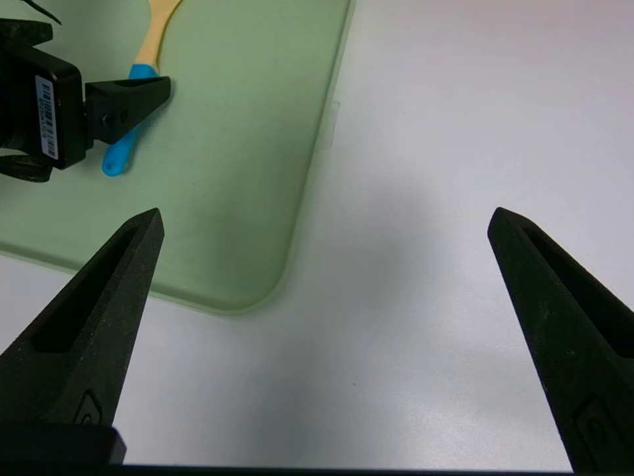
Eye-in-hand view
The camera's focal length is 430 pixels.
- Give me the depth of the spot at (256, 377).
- around 24.0 centimeters
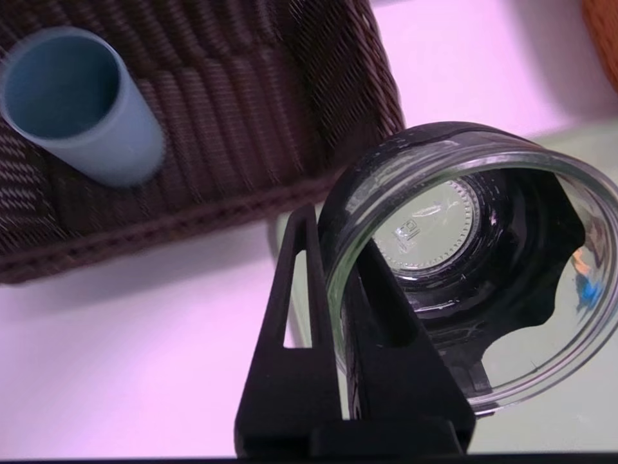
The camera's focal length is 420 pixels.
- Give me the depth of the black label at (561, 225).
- around 11.9 centimeters
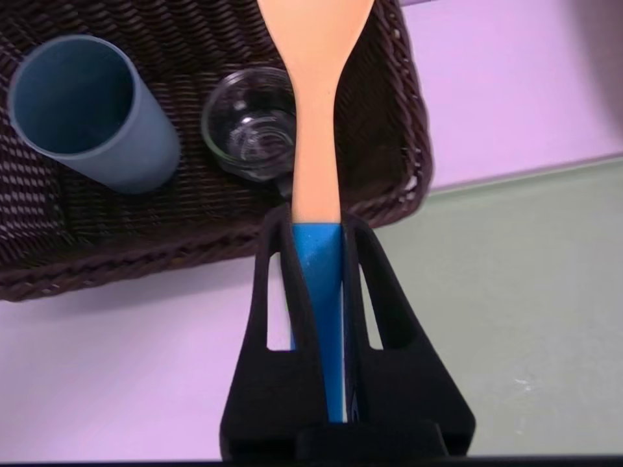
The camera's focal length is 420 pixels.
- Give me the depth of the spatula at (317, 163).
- around 11.9 centimeters
